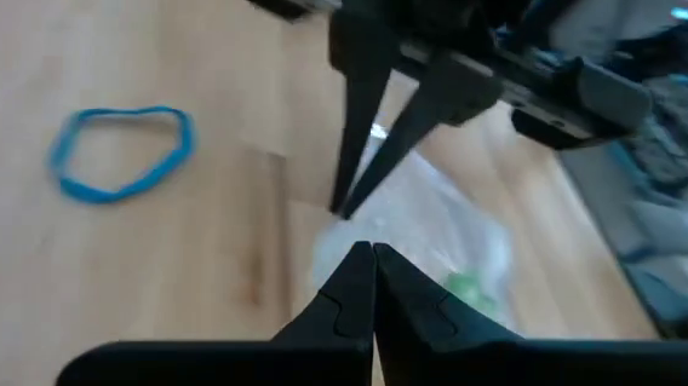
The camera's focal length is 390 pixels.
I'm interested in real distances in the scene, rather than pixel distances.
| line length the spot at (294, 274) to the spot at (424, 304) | 0.131 m. |
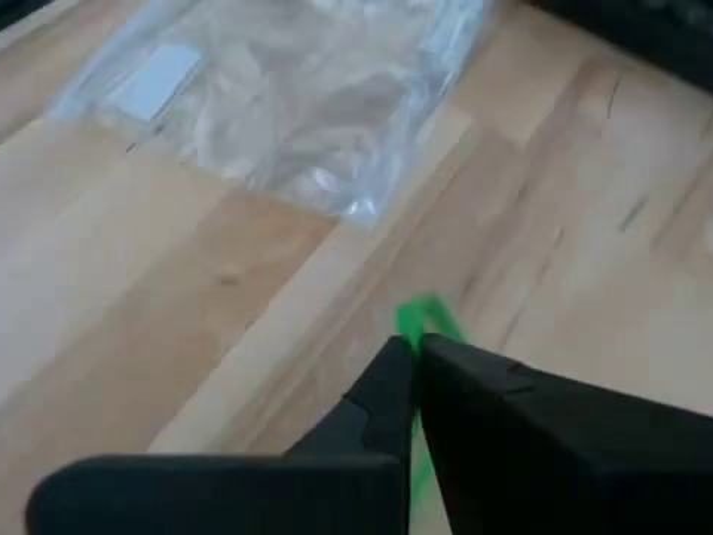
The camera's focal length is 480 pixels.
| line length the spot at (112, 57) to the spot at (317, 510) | 0.244 m. |
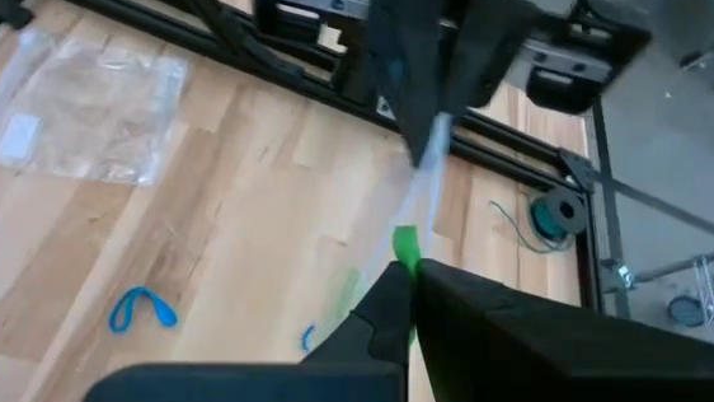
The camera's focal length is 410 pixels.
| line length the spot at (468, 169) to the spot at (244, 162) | 0.291 m. |
